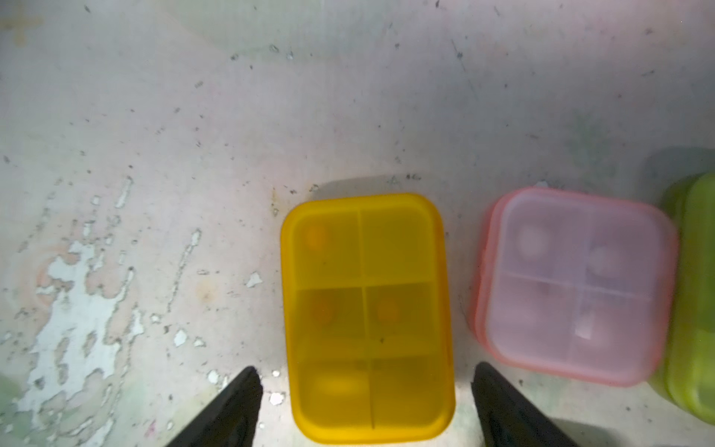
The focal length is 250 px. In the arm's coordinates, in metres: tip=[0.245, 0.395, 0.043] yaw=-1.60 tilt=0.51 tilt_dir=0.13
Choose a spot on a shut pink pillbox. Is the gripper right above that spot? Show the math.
Shut pink pillbox: at (572, 285)
Spot straight below the gripper: (362, 372)
Offset right in the picture ≈ 0.084 m
Offset up in the picture ≈ 0.031 m
Picture right, in the arm's axes = (cos(yaw), sin(yaw)) = (cos(-1.60), sin(-1.60)) = (-0.029, -1.000)
Picture up, in the arm's axes = (-sin(yaw), cos(yaw)) = (1.000, -0.029)
Move = offset right × picture right + offset up × picture up = 0.084 × (-0.029, -1.000) + 0.031 × (1.000, -0.029) = (0.029, -0.085) m
New position = tip + move = (0.245, 0.395) + (0.029, -0.085) = (0.274, 0.310) m
Length of the move = √(0.029² + (-0.085)²) = 0.090 m
Lined up (within 0.02 m)? 0.090 ≥ 0.02, so no
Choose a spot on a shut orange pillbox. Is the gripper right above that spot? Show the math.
Shut orange pillbox: at (367, 317)
Spot straight below the gripper: (362, 372)
Offset right in the picture ≈ 0.002 m
Offset up in the picture ≈ 0.020 m
Picture right, in the arm's axes = (cos(yaw), sin(yaw)) = (cos(-1.60), sin(-1.60)) = (-0.029, -1.000)
Picture up, in the arm's axes = (-sin(yaw), cos(yaw)) = (1.000, -0.029)
Move = offset right × picture right + offset up × picture up = 0.002 × (-0.029, -1.000) + 0.020 × (1.000, -0.029) = (0.020, -0.003) m
New position = tip + move = (0.245, 0.395) + (0.020, -0.003) = (0.265, 0.392) m
Length of the move = √(0.020² + (-0.003)²) = 0.02022 m
Lined up (within 0.02 m)? 0.02022 ≥ 0.02, so no
